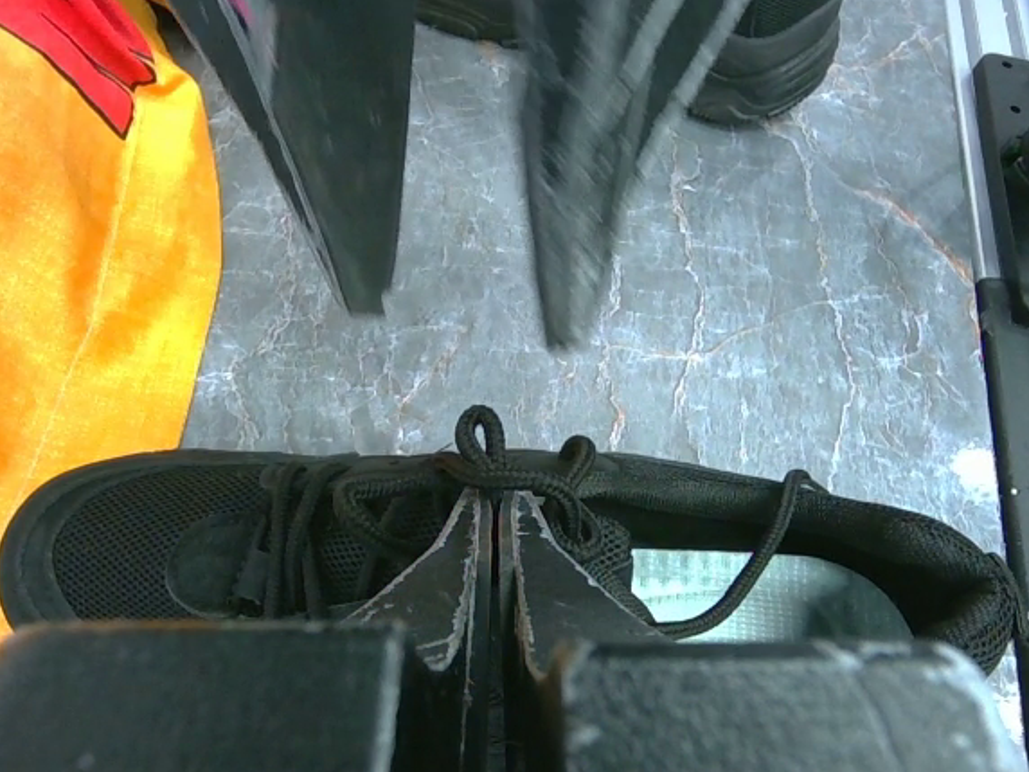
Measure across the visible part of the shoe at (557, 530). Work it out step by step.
Actual span ≈ 25.0 cm
Endpoints: (23, 505), (981, 551)
Span in pixels = √((981 − 23)² + (551 − 505)²) = 959 px
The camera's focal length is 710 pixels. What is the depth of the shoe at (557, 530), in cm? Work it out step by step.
Distance from the camera = focal length × actual span / span in pixels = 710 × 25.0 / 959 = 18.5 cm
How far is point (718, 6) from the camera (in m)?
0.11
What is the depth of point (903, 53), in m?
0.43
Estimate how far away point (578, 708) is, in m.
0.03
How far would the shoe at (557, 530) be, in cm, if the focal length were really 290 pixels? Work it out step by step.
Distance from the camera = focal length × actual span / span in pixels = 290 × 25.0 / 959 = 7.6 cm
